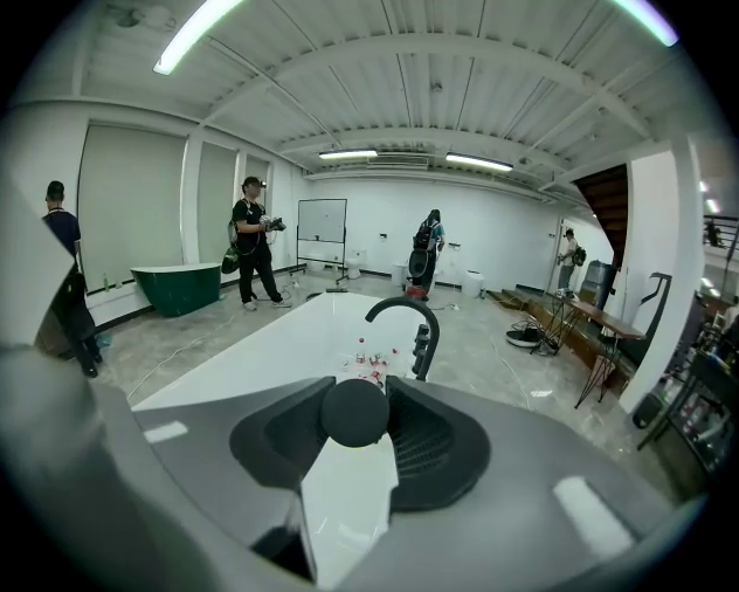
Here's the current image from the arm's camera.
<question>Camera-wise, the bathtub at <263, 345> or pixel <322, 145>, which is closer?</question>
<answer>the bathtub at <263, 345></answer>
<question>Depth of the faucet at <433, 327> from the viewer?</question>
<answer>approx. 0.45 meters</answer>
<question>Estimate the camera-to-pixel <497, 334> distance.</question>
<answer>approx. 2.11 meters</answer>
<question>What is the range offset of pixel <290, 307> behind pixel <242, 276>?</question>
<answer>approx. 0.45 meters</answer>
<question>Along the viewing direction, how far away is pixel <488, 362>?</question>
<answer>approx. 1.56 meters</answer>
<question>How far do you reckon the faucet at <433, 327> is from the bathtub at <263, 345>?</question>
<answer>approx. 0.75 meters</answer>
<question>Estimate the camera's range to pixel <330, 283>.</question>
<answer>approx. 3.71 meters</answer>
